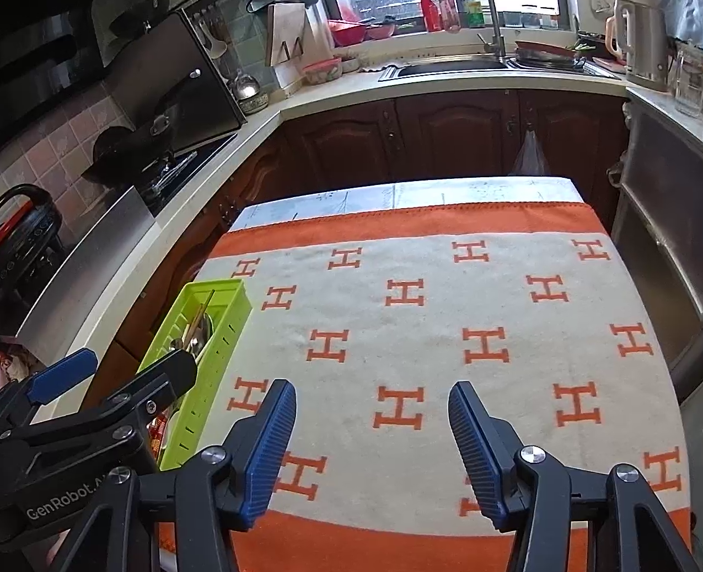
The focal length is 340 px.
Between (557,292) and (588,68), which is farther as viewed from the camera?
(588,68)

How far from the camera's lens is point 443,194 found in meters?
0.557

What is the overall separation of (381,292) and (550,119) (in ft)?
2.738

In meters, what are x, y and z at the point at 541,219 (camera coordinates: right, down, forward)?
(0.282, -0.103, 0.442)

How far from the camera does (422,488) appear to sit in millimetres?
247

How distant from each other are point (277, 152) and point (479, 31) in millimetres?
990

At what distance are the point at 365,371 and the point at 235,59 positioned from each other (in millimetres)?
1200

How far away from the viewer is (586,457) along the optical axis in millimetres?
215

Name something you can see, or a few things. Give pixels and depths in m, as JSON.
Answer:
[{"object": "lime green utensil tray", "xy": [225, 346], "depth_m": 0.405}]

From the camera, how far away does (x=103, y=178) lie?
671 millimetres

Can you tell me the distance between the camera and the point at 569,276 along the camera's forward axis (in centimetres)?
35.8

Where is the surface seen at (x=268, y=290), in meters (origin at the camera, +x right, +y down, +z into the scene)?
(-0.121, 0.005, 0.487)

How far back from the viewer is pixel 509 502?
6.2 cm

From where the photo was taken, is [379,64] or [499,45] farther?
[379,64]

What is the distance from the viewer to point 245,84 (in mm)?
1013

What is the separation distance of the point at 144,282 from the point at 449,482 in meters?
0.528

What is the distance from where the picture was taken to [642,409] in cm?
22.0

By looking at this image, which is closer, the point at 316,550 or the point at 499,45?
the point at 316,550
